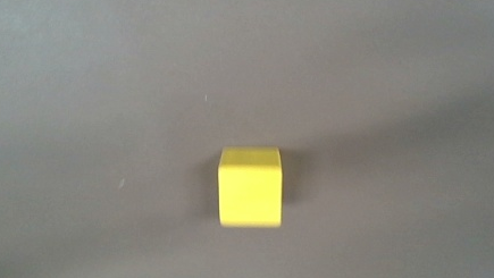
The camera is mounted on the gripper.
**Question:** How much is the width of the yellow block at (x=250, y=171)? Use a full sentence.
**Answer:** The physical width of the yellow block at (x=250, y=171) comes out to 0.049 m.

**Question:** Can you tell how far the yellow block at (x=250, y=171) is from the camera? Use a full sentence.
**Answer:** The estimated depth of the yellow block at (x=250, y=171) from the camera is 0.348 m.

